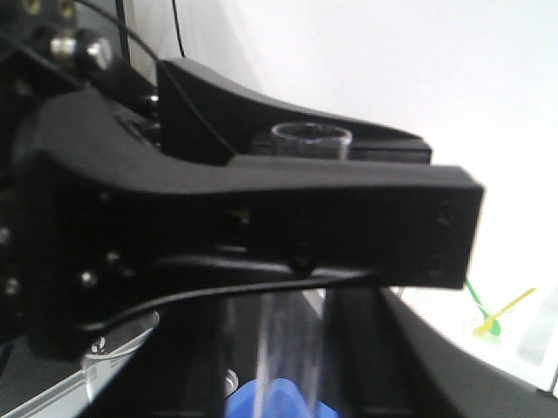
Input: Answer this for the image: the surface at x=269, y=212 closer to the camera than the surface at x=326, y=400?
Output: Yes.
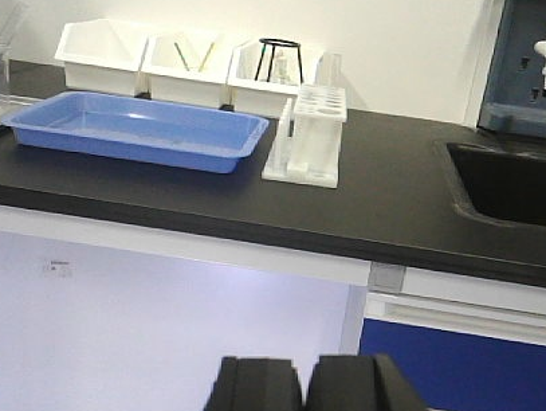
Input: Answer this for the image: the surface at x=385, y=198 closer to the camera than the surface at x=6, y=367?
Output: Yes.
